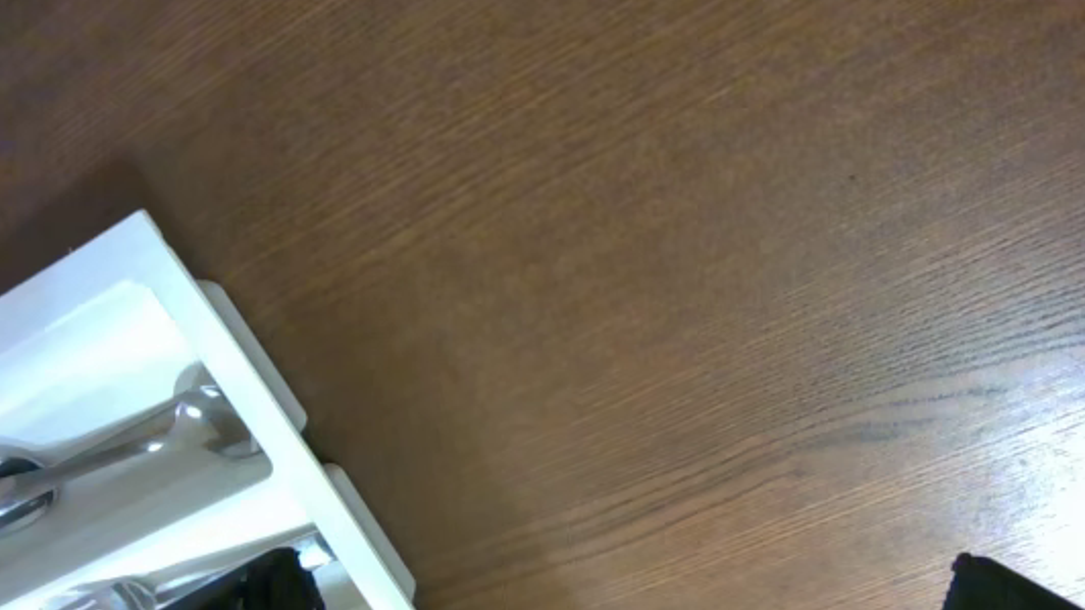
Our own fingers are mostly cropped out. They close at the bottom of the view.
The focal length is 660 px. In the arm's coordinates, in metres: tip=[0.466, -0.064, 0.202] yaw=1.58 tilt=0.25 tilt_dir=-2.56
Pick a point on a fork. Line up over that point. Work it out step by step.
Fork: pixel (109, 602)
Spot straight below the gripper: (693, 318)
Offset right in the image ≈ -0.335 m
Offset up in the image ≈ -0.178 m
Image right, in the arm's axes = (cos(yaw), sin(yaw)) = (cos(1.58), sin(1.58)) = (-0.009, 1.000)
Image up, in the arm's axes = (-sin(yaw), cos(yaw)) = (-1.000, -0.009)
Move = offset right × image right + offset up × image up = -0.335 × (-0.009, 1.000) + (-0.178) × (-1.000, -0.009) = (0.181, -0.333) m
Goal = tip + move = (0.466, -0.064) + (0.181, -0.333) = (0.647, -0.397) m
Length of the move = √(0.181² + (-0.333)²) = 0.379 m
Lined up already (within 0.02 m)? 0.379 ≥ 0.02, so no
